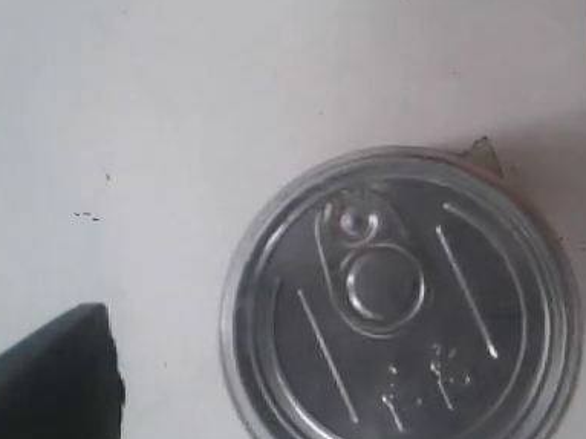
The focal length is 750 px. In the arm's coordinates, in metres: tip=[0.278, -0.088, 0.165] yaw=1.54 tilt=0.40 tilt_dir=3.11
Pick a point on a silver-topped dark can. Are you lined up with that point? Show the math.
Silver-topped dark can: pixel (400, 331)
Spot straight below the gripper: (404, 316)
Gap right in the picture ≈ -0.001 m
Gap up in the picture ≈ -0.003 m
Picture right, in the arm's axes = (cos(yaw), sin(yaw)) = (cos(1.54), sin(1.54)) = (0.031, 1.000)
Picture up, in the arm's axes = (-sin(yaw), cos(yaw)) = (-1.000, 0.031)
Move = gap right · picture right + gap up · picture up = -0.001 · (0.031, 1.000) + (-0.003) · (-1.000, 0.031) = (0.003, -0.001) m
New position = tip + move = (0.278, -0.088) + (0.003, -0.001) = (0.281, -0.089) m
Length of the move = √(0.003² + (-0.001)²) = 0.003 m
Lined up (within 0.02 m)? 0.003 < 0.02, so yes
